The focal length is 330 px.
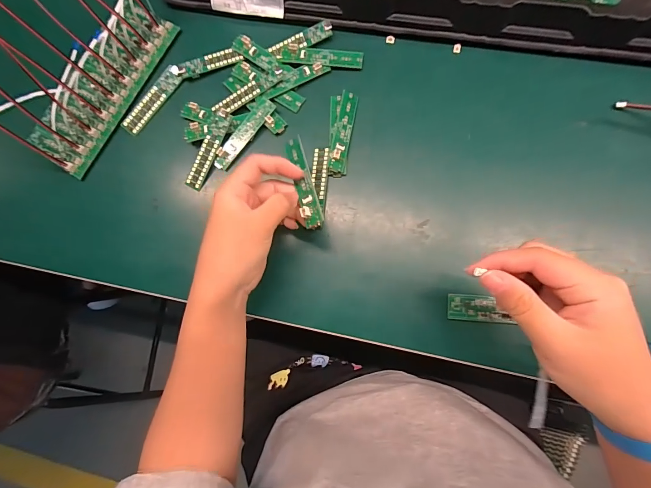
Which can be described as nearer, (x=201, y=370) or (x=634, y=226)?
(x=201, y=370)

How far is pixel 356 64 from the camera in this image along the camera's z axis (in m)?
0.34

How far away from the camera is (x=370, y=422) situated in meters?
0.31

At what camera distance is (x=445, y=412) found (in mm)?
298

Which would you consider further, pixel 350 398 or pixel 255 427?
pixel 255 427

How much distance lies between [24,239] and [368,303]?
0.41 metres

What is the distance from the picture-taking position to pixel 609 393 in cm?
17.7

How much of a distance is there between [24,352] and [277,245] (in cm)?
56.4

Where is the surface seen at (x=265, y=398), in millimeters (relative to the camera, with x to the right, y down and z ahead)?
(-81, 211, 441)

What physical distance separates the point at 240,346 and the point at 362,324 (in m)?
0.11

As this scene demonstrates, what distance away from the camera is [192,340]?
0.26 m

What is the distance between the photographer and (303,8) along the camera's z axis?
1.155 ft

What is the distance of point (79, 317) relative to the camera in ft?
3.37

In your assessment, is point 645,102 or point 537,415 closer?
point 537,415

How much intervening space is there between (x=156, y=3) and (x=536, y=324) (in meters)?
0.47

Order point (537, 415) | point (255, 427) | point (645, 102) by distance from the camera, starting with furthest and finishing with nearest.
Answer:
1. point (255, 427)
2. point (645, 102)
3. point (537, 415)

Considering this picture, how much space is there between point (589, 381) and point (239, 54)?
404 millimetres

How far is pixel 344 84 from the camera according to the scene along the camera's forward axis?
34.6 centimetres

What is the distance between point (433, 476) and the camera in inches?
9.36

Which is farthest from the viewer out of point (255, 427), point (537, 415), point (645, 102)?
point (255, 427)

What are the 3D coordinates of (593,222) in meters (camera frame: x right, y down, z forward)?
(0.247, -0.019, 0.307)

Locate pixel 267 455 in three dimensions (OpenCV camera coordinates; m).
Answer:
(-0.067, 0.244, 0.371)

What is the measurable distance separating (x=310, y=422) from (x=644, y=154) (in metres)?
0.41
